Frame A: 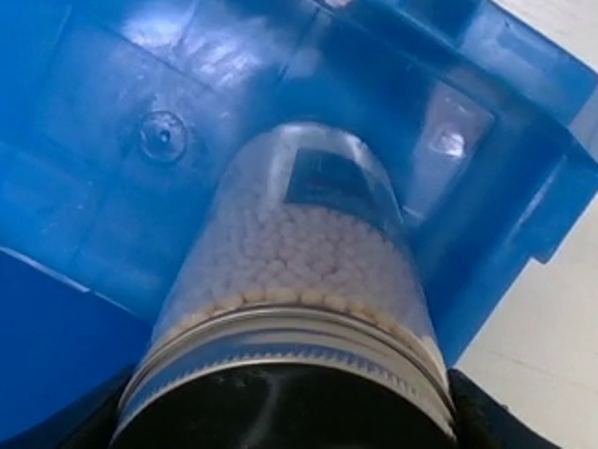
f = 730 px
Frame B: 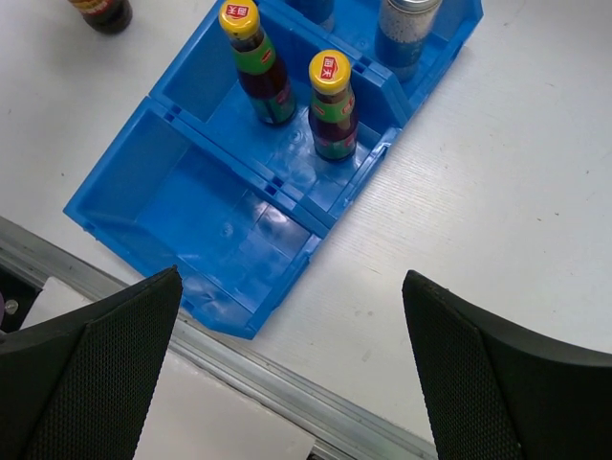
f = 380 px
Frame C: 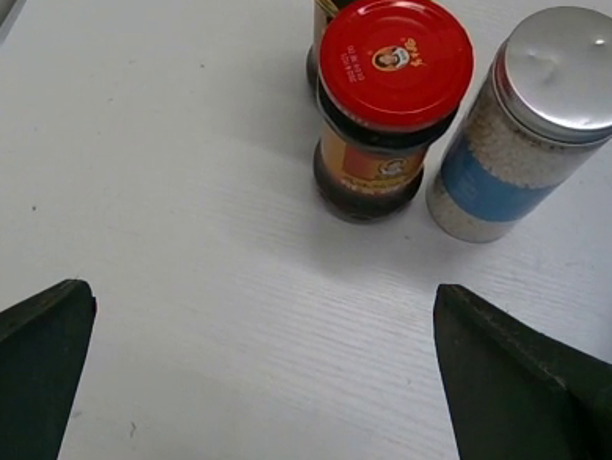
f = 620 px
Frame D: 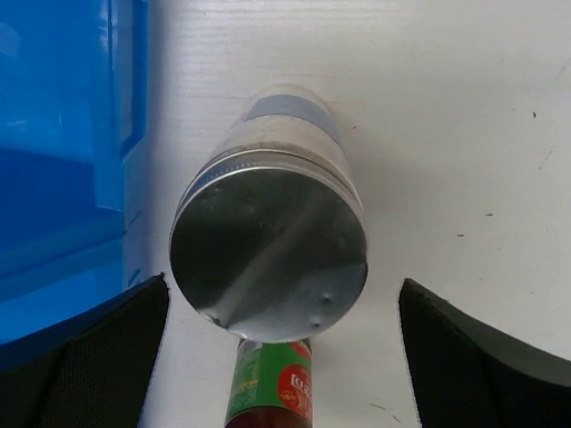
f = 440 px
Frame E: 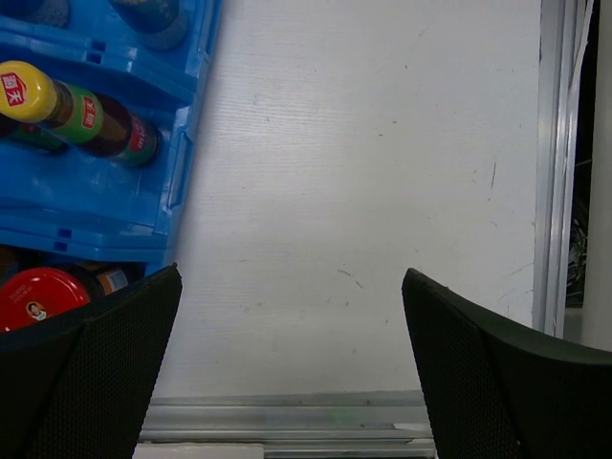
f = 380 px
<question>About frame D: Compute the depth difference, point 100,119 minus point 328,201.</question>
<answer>About 8.9 centimeters further away.</answer>
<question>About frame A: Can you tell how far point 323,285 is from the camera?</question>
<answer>Maybe 12.1 centimeters.</answer>
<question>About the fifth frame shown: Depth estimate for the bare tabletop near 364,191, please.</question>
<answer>Around 42.8 centimeters.</answer>
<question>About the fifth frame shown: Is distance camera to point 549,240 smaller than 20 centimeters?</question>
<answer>No.</answer>
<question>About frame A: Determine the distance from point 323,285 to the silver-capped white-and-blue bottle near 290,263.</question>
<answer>Somewhere around 0.9 centimeters.</answer>
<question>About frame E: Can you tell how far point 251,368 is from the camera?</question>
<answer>Somewhere near 42.9 centimeters.</answer>
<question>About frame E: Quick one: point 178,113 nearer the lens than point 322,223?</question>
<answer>Yes.</answer>
